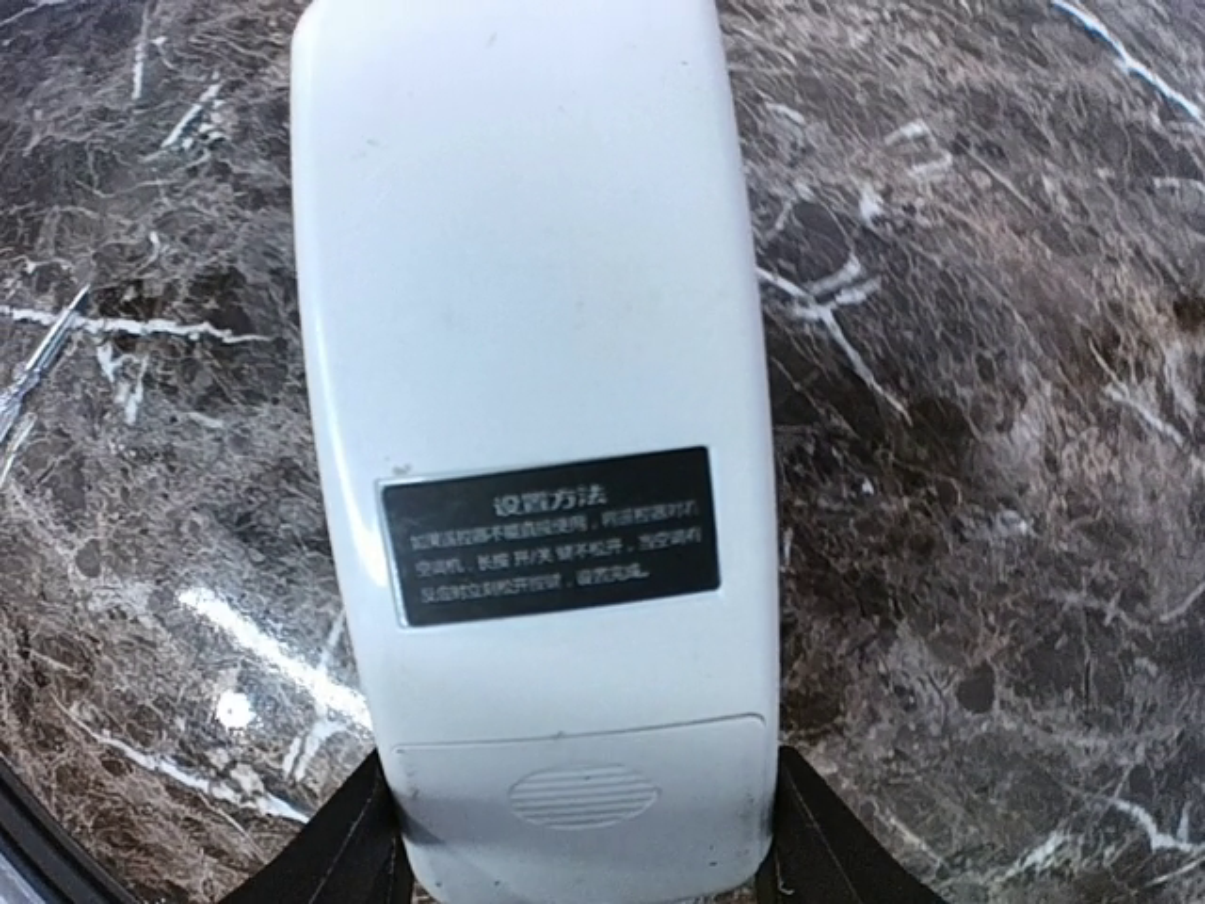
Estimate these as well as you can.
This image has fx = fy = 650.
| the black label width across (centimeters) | 1.6 |
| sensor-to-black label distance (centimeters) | 7.0 |
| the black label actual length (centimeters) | 3.6 |
